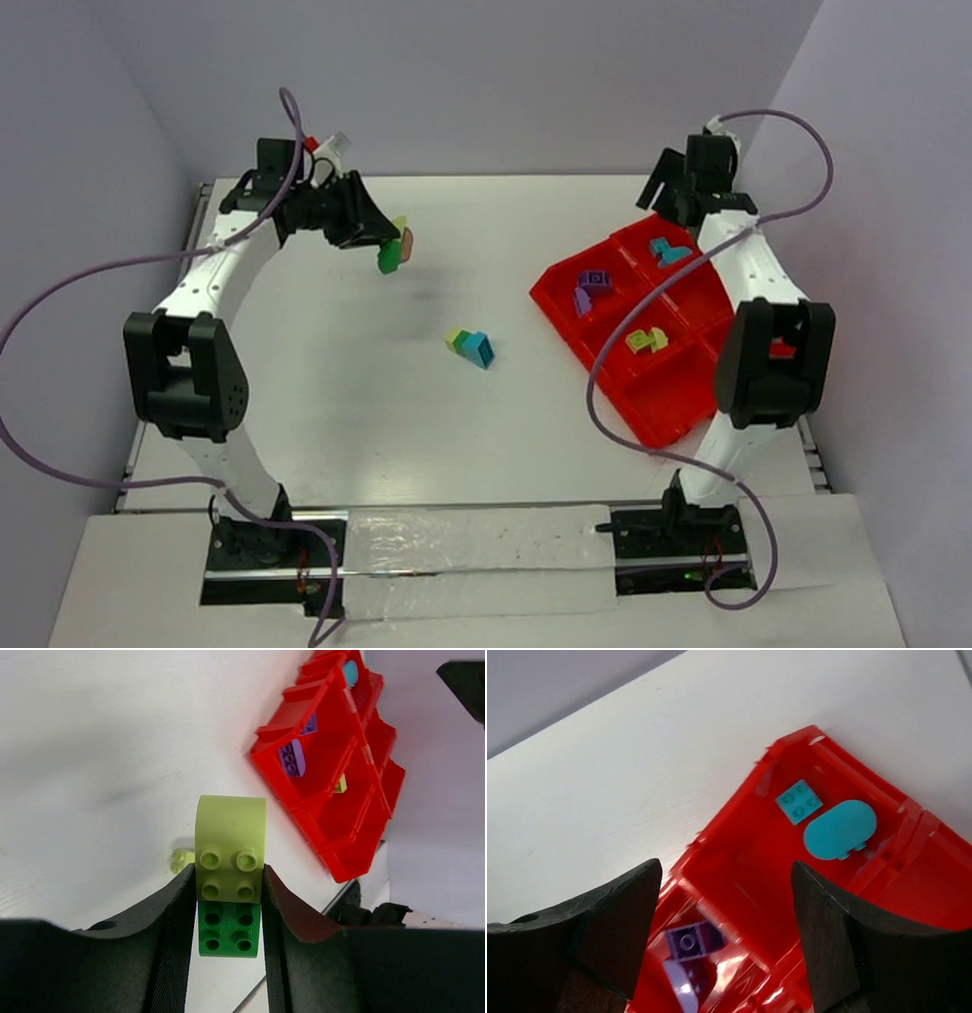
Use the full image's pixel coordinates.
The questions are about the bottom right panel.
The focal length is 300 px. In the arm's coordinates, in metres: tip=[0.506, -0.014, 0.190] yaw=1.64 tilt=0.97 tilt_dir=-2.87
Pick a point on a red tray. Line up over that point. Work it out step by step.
Red tray: pixel (744, 850)
Where the gripper would land: (776, 858)
Gap right in the picture ≈ -0.033 m
Gap up in the picture ≈ 0.007 m
Picture right, in the arm's axes = (cos(yaw), sin(yaw)) = (cos(1.64), sin(1.64)) = (-0.069, 0.998)
Picture up, in the arm's axes = (-sin(yaw), cos(yaw)) = (-0.998, -0.069)
Move = gap right · picture right + gap up · picture up = -0.033 · (-0.069, 0.998) + 0.007 · (-0.998, -0.069) = (-0.005, -0.033) m
Goal = tip + move = (0.506, -0.014) + (-0.005, -0.033) = (0.501, -0.047) m
Length of the move = √((-0.005)² + (-0.033)²) = 0.033 m
Lined up to begin with (within 0.02 m)? 0.033 ≥ 0.02, so no
